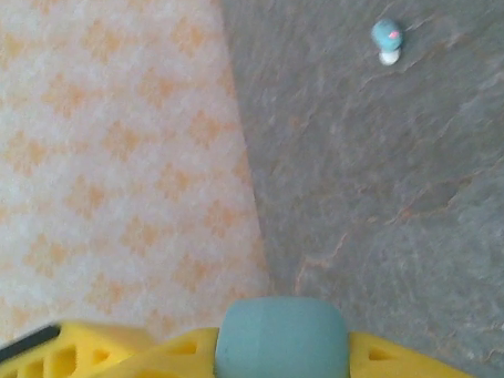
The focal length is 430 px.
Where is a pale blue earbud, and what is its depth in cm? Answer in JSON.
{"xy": [387, 36], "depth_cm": 27.3}
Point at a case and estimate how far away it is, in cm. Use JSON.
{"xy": [283, 366], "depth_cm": 7.2}
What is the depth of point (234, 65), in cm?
58.6
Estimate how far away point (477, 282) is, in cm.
25.9
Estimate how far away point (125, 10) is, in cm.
62.8
